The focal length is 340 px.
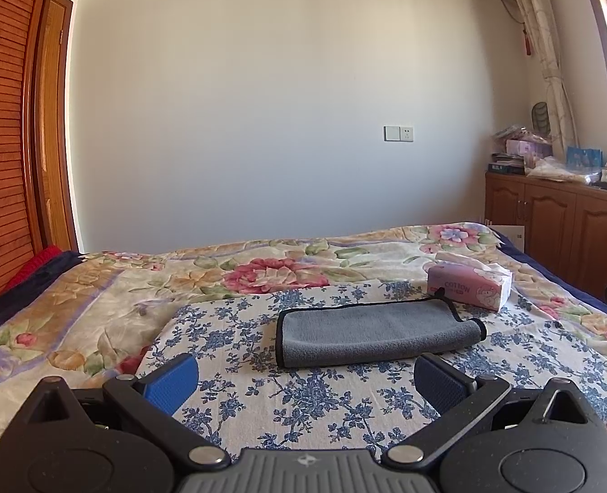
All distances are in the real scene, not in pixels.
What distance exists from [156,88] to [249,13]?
656 mm

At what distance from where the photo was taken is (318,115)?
5.601ft

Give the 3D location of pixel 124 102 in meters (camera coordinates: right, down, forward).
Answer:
(-1.005, -0.836, 1.583)

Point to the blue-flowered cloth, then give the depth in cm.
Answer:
(232, 327), 54.3 cm

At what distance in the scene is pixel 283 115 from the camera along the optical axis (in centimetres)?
169.2

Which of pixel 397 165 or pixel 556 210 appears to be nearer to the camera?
pixel 556 210

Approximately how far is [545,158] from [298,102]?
1362mm

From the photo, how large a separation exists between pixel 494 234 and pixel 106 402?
1.231m

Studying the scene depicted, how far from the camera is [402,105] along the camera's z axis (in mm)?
1720

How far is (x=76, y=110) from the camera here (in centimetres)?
155.6

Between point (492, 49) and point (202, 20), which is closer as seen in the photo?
point (202, 20)

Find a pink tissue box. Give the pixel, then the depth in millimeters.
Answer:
(470, 285), 556 millimeters

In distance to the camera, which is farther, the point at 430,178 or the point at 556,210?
the point at 430,178

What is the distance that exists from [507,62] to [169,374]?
243.3cm

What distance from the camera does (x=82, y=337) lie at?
51.7 cm

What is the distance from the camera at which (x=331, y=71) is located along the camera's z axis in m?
1.649

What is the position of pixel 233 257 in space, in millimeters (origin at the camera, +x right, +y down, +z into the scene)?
(-206, 31, 985)

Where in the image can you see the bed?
(78, 300)

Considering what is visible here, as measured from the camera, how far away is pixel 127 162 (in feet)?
5.484

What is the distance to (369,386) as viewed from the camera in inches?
14.37

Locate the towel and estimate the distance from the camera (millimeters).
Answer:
(375, 332), 475 millimeters
